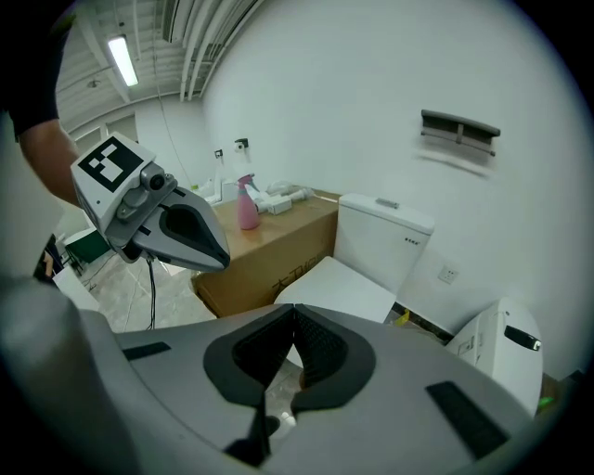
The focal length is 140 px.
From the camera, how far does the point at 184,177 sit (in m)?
2.68

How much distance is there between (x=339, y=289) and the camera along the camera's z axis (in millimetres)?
534

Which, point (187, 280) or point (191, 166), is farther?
point (191, 166)

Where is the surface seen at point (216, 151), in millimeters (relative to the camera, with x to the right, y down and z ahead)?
(-1463, -1541, 2138)

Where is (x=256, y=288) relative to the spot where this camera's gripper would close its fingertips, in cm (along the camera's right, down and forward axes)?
(-13.9, 14.1, 37.7)

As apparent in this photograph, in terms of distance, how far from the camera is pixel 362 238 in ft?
1.78

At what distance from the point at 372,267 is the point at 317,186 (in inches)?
25.27

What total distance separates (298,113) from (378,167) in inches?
25.58

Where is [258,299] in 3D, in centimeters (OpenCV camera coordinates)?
(-14.9, 24.7, 50.9)

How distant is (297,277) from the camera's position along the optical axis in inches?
24.96

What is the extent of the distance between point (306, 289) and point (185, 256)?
0.50 meters

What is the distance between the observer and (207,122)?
7.431 ft

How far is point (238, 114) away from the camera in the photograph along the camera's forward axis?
1.29 m

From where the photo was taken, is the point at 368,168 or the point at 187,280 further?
the point at 187,280

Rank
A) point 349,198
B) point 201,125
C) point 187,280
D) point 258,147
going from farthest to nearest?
1. point 201,125
2. point 258,147
3. point 187,280
4. point 349,198

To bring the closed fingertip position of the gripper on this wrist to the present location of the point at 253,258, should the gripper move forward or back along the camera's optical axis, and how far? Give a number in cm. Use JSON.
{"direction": "forward", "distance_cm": 32.5}

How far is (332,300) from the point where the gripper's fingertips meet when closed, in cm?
46.3

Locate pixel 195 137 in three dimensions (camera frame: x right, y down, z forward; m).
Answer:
(-2.383, -2.310, 2.469)

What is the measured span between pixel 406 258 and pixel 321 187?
0.68 m

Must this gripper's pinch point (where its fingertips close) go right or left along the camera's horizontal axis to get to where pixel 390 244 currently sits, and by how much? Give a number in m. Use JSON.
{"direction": "right", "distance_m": 0.347}

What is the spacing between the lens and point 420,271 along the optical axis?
602 mm

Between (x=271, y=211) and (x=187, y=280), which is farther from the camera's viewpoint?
(x=187, y=280)

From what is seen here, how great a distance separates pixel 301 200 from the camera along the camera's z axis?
79.6cm

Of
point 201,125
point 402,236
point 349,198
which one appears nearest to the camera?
point 402,236

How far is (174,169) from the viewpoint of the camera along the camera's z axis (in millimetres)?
2465

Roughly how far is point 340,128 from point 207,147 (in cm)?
354.9

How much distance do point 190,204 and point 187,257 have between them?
0.235ft
